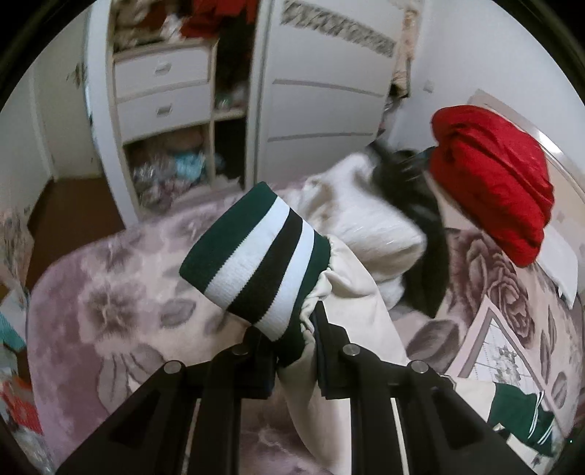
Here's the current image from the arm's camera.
**depth of the spot at pixel x=459, y=297**
The camera is separated from the spot at pixel x=459, y=297 by 17.4 inches.

**depth of the spot at pixel x=353, y=132**
The camera is separated from the spot at pixel x=353, y=132 by 52.4 inches.

**depth of the spot at pixel x=212, y=78**
The camera is separated from the spot at pixel x=212, y=78 by 27.0 inches.

